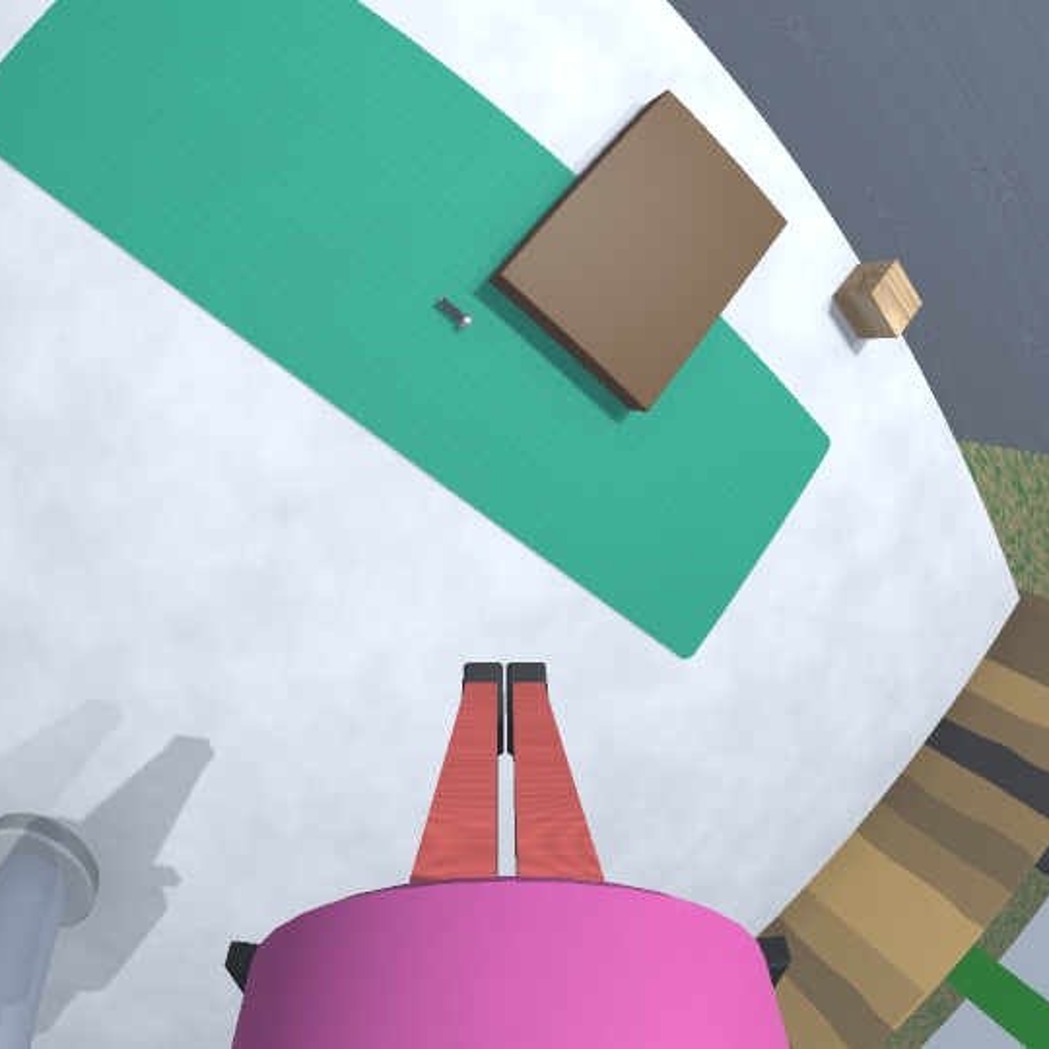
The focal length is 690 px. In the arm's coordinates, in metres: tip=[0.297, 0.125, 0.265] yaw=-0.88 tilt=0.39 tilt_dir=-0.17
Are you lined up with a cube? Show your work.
Cube: at (877, 300)
Where the gripper would land: (378, 507)
Gap right in the image ≈ 0.340 m
Gap up in the image ≈ 0.139 m
Image right, in the arm's axes = (cos(yaw), sin(yaw)) = (cos(-0.88), sin(-0.88)) = (0.637, -0.771)
Image up, in the arm's axes = (-sin(yaw), cos(yaw)) = (0.771, 0.637)
Move = gap right × image right + gap up × image up = 0.340 × (0.637, -0.771) + 0.139 × (0.771, 0.637) = (0.324, -0.174) m
Target = tip + move = (0.297, 0.125) + (0.324, -0.174) = (0.621, -0.049) m
Distance to move = √(0.324² + (-0.174)²) = 0.368 m
Lined up (within 0.02 m)? 0.368 ≥ 0.02, so no
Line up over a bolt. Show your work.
Bolt: at (455, 313)
Where the gripper would land: (378, 507)
Gap right in the image ≈ 0.044 m
Gap up in the image ≈ 0.110 m
Image right, in the arm's axes = (cos(yaw), sin(yaw)) = (cos(-0.88), sin(-0.88)) = (0.637, -0.771)
Image up, in the arm's axes = (-sin(yaw), cos(yaw)) = (0.771, 0.637)
Move = gap right × image right + gap up × image up = 0.044 × (0.637, -0.771) + 0.110 × (0.771, 0.637) = (0.113, 0.036) m
Target = tip + move = (0.297, 0.125) + (0.113, 0.036) = (0.410, 0.161) m
Distance to move = √(0.113² + 0.036²) = 0.119 m
Lined up to begin with (within 0.02 m)? 0.119 ≥ 0.02, so no
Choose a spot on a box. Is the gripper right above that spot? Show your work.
Box: at (642, 251)
Where the gripper would land: (378, 507)
Gap right in the image ≈ 0.153 m
Gap up in the image ≈ 0.150 m
Image right, in the arm's axes = (cos(yaw), sin(yaw)) = (cos(-0.88), sin(-0.88)) = (0.637, -0.771)
Image up, in the arm's axes = (-sin(yaw), cos(yaw)) = (0.771, 0.637)
Move = gap right × image right + gap up × image up = 0.153 × (0.637, -0.771) + 0.150 × (0.771, 0.637) = (0.213, -0.022) m
Target = tip + move = (0.297, 0.125) + (0.213, -0.022) = (0.510, 0.103) m
Distance to move = √(0.213² + (-0.022)²) = 0.214 m
Lined up (within 0.02 m)? 0.214 ≥ 0.02, so no
